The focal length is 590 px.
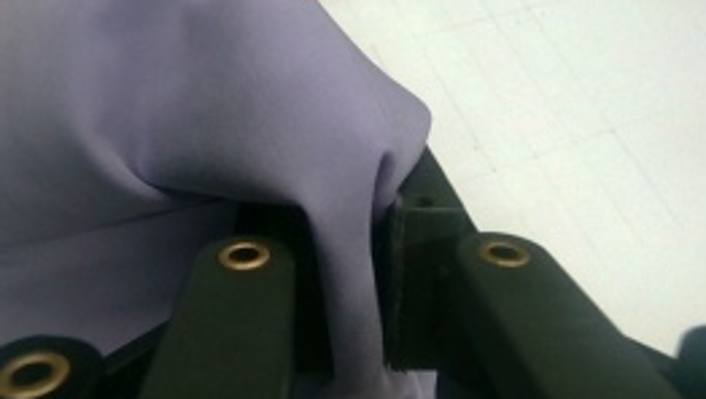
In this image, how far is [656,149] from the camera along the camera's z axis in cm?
37.4

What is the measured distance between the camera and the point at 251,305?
6.8cm

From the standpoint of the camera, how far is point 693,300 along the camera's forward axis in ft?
1.09

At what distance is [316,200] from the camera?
0.260ft

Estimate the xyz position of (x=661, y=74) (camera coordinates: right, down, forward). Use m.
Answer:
(0.205, -0.083, 0.404)

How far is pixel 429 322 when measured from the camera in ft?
0.28

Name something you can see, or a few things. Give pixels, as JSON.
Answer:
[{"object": "crumpled lilac cloth", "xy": [146, 136]}]

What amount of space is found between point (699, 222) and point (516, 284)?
0.34 m

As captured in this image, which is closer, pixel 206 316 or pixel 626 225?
pixel 206 316

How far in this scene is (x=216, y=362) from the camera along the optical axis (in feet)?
0.19

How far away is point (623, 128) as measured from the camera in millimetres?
376

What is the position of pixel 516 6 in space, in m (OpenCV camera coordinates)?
(0.109, -0.130, 0.405)

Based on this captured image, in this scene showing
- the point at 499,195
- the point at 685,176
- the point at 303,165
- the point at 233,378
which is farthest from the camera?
the point at 685,176

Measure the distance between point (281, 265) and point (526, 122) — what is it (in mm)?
314

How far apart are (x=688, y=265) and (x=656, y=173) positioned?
0.192 ft

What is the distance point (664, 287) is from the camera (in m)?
0.33

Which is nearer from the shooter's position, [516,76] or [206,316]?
[206,316]
